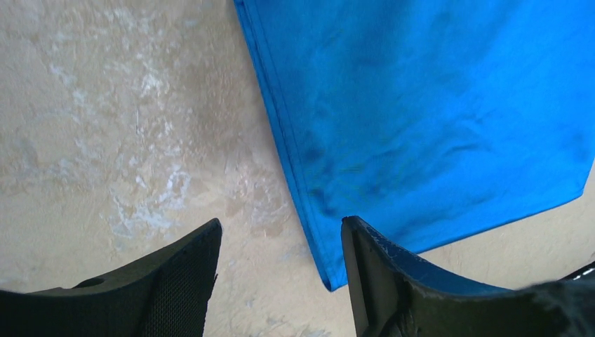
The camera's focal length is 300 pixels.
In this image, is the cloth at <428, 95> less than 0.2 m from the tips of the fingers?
Yes
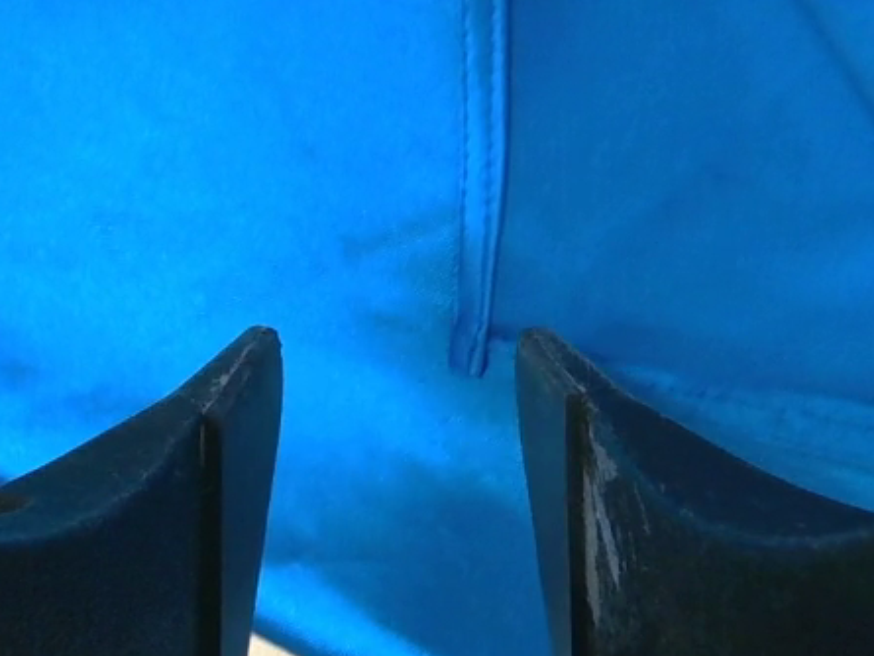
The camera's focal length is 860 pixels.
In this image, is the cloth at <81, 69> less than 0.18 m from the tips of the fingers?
Yes
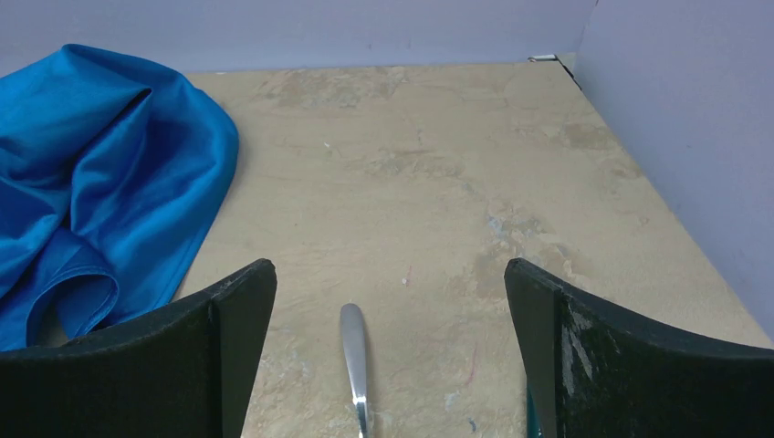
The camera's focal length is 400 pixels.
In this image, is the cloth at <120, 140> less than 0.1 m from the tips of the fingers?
No
